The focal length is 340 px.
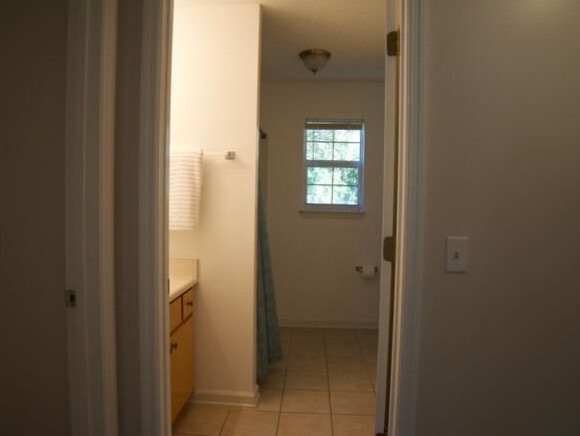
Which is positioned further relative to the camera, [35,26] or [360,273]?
[360,273]

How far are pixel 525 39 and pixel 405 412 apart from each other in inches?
47.2

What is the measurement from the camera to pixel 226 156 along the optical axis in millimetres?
2000

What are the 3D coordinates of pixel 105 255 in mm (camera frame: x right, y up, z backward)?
(-553, -111, -996)

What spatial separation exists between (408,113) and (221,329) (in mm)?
1628

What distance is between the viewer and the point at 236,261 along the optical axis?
2032 millimetres

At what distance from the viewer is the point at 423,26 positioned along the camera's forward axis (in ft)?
3.33

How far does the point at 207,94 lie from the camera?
200cm

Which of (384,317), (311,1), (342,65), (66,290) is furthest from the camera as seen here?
(342,65)

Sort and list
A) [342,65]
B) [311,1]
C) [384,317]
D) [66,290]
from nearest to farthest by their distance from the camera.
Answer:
[66,290] < [384,317] < [311,1] < [342,65]

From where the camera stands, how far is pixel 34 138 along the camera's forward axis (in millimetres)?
1008

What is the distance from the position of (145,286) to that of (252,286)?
3.42 feet

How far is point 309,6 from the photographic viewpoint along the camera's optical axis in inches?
79.4

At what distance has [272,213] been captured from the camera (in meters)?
3.50

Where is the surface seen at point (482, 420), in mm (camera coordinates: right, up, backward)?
(611, -640, -1076)

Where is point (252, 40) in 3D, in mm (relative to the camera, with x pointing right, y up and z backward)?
(-220, 1043, -1979)

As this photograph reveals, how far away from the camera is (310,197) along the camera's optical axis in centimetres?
351

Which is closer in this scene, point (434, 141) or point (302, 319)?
point (434, 141)

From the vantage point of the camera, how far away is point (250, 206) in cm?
202

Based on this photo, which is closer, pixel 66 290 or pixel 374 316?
pixel 66 290

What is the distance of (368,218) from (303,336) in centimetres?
135

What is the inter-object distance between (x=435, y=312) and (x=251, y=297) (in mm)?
1215

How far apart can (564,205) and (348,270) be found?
8.26 ft
